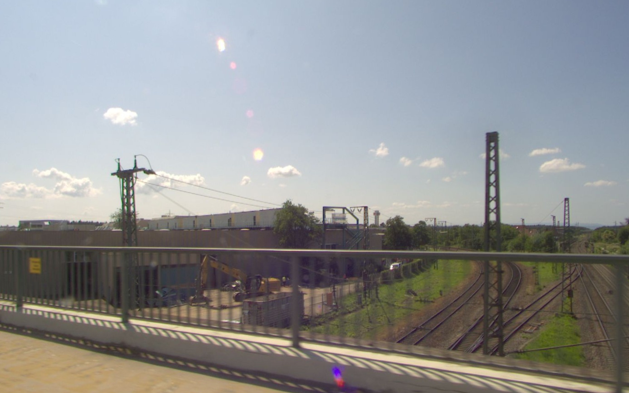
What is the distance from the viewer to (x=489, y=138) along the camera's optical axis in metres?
16.2

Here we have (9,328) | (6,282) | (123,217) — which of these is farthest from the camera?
(123,217)

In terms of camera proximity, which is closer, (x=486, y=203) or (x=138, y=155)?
(x=486, y=203)

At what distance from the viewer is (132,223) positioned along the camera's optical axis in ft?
76.8

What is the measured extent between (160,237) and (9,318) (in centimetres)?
6778

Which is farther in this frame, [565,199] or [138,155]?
[565,199]

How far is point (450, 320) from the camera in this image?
48150mm

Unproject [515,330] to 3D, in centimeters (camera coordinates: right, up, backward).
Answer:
(1933, -1244, -4333)

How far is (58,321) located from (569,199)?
182ft

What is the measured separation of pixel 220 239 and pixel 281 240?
10649 millimetres

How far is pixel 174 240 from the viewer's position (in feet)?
237

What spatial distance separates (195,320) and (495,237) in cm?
3716

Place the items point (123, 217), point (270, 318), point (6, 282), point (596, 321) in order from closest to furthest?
point (6, 282) < point (123, 217) < point (270, 318) < point (596, 321)

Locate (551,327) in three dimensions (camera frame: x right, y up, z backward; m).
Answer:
(23.35, -12.48, -44.72)

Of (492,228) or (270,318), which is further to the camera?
(270,318)

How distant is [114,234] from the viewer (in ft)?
219

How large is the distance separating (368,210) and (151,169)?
4192cm

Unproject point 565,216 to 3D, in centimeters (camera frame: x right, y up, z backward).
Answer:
(2784, -225, -5137)

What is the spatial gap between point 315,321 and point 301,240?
1303 inches

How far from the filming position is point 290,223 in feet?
255

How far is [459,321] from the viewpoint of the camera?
4772cm

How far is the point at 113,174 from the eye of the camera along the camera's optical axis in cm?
2421

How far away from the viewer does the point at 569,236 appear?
5126 cm
